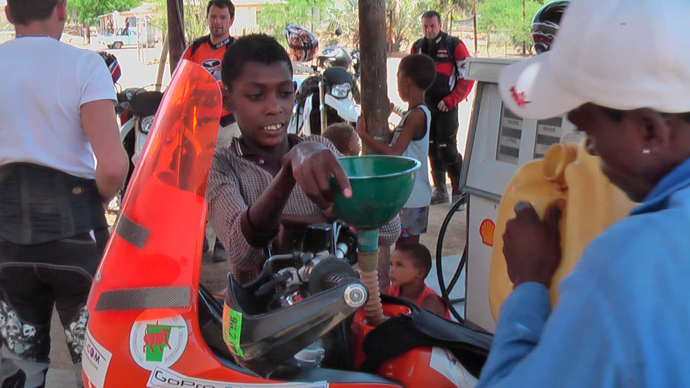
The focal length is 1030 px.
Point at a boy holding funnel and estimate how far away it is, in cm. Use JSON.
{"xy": [268, 163], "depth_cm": 298.4}
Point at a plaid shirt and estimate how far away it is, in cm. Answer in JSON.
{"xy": [242, 193], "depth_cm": 291.5}
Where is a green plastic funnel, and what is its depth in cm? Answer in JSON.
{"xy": [374, 189], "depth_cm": 236.8}
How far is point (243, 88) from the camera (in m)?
2.913
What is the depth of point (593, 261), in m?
1.851
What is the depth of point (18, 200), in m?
3.519
